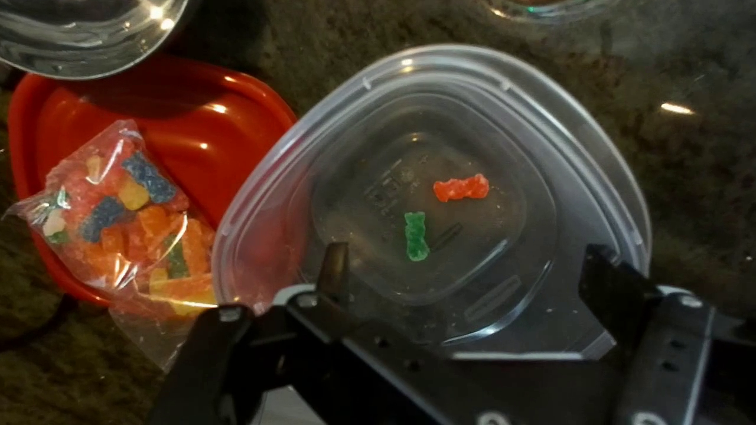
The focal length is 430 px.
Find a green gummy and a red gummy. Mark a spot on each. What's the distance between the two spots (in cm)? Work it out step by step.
Green gummy: pixel (416, 236), depth ~ 25.2 cm
Red gummy: pixel (460, 188), depth ~ 24.2 cm
Gap in the image plane ~ 3.6 cm
Depth gap = 25.2 - 24.2 = 1.0 cm
Distance = sqrt(gap in the image plane**2 + depth gap**2) = sqrt(3.6**2 + 1.0**2) = 3.7 cm
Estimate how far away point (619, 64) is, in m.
0.223
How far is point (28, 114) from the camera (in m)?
0.221
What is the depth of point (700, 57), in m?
0.220
